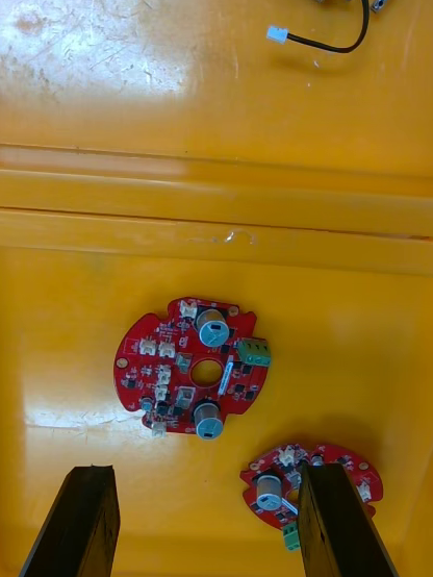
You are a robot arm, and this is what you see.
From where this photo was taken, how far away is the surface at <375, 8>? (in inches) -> 7.2 in
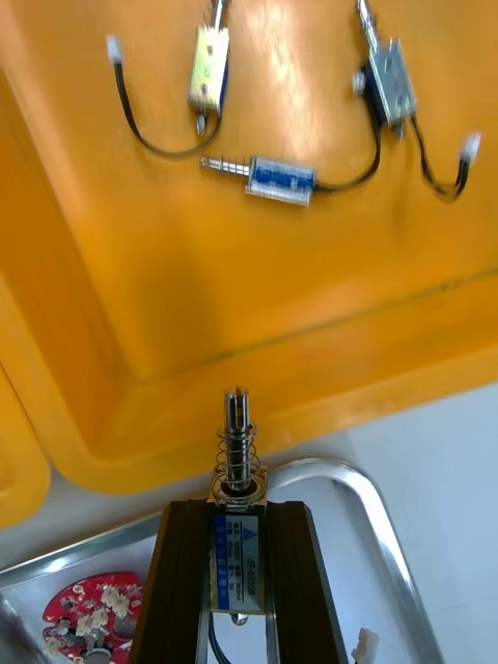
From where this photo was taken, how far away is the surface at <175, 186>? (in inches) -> 7.6 in
